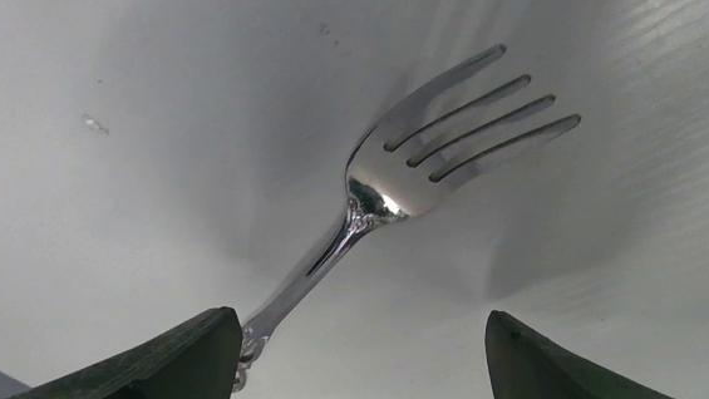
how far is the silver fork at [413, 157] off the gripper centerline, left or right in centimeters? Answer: Right 1.4 centimetres.
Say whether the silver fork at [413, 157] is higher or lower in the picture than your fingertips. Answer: Higher.
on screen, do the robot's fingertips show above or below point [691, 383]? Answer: Above.
